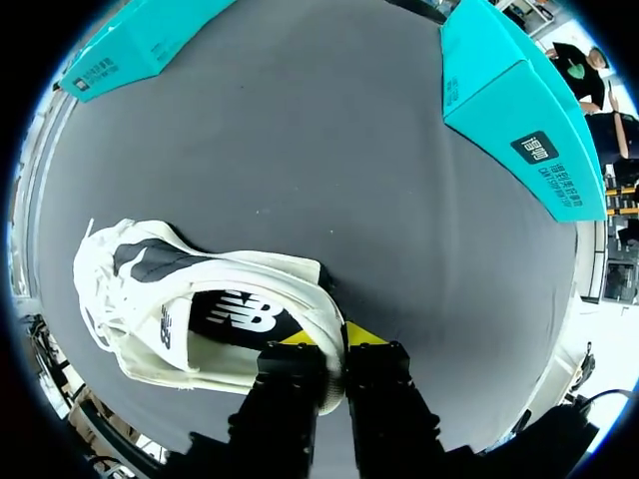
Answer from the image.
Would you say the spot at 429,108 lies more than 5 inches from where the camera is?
yes

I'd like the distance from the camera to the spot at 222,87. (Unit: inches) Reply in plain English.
The spot at 222,87 appears at a camera distance of 6.2 inches.

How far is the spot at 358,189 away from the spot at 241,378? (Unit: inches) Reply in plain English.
The segment joining the spot at 358,189 and the spot at 241,378 has a length of 6.9 inches.

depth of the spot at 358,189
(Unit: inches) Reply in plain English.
The spot at 358,189 lies at roughly 7.2 inches from the camera.

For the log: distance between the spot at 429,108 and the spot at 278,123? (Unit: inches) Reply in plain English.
The straight-line distance between the spot at 429,108 and the spot at 278,123 is 6.9 inches.

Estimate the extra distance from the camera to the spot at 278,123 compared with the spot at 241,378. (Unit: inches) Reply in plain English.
The spot at 278,123 is more remote from the camera than the spot at 241,378 by 2.6 inches.

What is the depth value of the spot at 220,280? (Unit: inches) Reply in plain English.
The depth of the spot at 220,280 is 3.5 inches.

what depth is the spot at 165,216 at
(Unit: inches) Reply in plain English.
The spot at 165,216 has a depth from the camera of 6.2 inches.

